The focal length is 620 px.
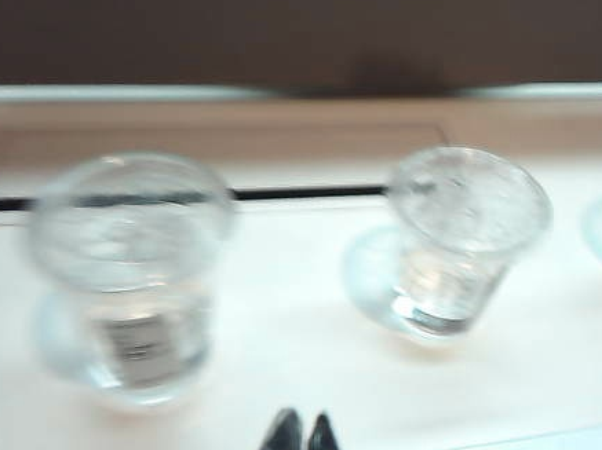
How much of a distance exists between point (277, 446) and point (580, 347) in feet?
1.243

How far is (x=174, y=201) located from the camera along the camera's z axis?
1.065 ft

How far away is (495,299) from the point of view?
0.439 meters

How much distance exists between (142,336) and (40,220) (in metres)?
0.073

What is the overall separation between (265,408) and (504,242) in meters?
0.169

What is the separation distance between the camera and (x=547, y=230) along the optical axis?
49.2cm

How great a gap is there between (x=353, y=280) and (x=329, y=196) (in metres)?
0.090

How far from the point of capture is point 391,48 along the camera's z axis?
56.3 cm

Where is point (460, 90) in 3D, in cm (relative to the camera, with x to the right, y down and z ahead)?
(16.5, -14.0, 63.0)

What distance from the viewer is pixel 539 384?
391mm

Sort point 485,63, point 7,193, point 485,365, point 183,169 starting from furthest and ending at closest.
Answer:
1. point 485,63
2. point 7,193
3. point 485,365
4. point 183,169

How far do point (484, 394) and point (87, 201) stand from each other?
255 mm

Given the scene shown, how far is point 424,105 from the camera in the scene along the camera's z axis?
614 millimetres

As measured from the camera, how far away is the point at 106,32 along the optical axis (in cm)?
53.0

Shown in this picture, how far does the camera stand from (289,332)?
0.415m

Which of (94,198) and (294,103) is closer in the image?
(94,198)

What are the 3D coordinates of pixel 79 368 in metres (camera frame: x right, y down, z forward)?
(-0.130, 0.084, 0.393)

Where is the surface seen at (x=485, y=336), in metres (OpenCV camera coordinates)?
(0.124, 0.075, 0.416)

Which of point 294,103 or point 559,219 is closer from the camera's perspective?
point 559,219

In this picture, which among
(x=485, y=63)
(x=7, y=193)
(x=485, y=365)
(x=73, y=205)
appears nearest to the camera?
(x=73, y=205)

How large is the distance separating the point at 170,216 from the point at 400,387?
0.177 metres

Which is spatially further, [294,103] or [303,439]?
[294,103]

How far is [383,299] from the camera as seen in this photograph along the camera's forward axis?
0.437 meters
